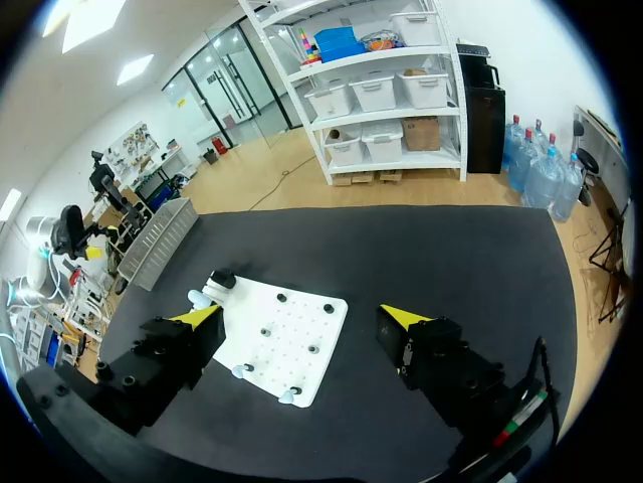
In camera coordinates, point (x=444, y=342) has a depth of 5.8 cm.
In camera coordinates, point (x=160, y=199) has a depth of 306.4 cm.
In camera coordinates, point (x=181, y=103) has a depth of 337.2 cm.
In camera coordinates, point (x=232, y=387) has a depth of 24.4 cm.
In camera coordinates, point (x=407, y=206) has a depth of 35.5 cm.
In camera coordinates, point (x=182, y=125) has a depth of 379.3 cm.
